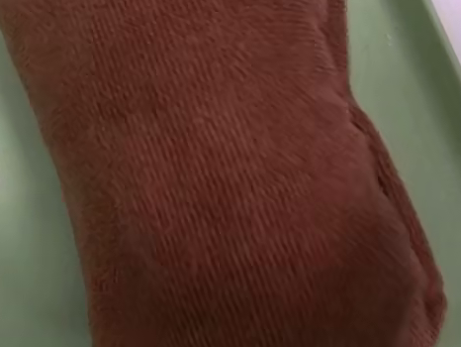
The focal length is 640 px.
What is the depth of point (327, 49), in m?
0.139
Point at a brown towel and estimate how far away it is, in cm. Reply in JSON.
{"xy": [264, 286], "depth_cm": 12.4}
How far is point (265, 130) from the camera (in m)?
0.125
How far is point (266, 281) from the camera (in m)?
0.124
